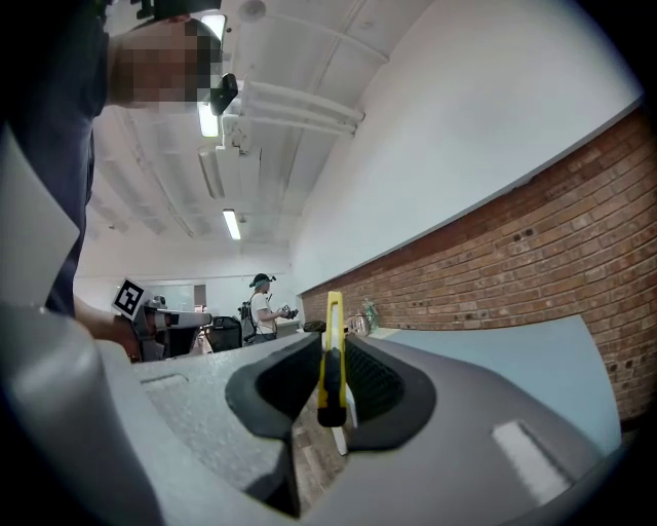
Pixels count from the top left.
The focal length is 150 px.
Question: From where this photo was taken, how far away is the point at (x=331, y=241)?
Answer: The depth is 78.9 inches.

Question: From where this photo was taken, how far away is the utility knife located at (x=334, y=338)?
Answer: The depth is 4.3 inches.

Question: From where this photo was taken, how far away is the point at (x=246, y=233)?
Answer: The depth is 145.1 inches.

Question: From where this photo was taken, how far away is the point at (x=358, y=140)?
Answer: The depth is 51.5 inches.

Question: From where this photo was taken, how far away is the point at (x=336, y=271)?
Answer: The depth is 76.1 inches.

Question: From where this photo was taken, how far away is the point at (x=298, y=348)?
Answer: The depth is 3.3 inches.

